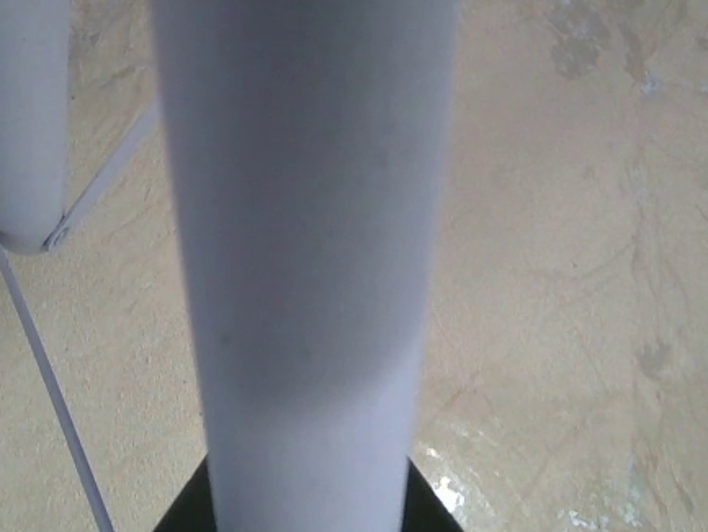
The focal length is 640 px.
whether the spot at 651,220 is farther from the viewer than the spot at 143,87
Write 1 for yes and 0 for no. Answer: 1
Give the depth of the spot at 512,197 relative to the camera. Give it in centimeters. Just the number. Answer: 30.6
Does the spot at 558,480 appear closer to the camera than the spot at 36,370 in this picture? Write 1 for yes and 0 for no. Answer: 0
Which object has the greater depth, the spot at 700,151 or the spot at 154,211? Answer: spot at 700,151
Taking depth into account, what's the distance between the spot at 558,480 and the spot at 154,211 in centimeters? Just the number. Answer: 19.4
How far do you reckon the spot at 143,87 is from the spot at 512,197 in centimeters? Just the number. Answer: 17.4
